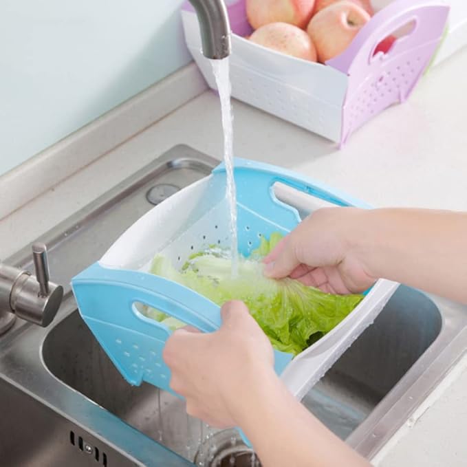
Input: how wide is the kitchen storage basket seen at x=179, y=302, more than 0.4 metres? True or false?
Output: False
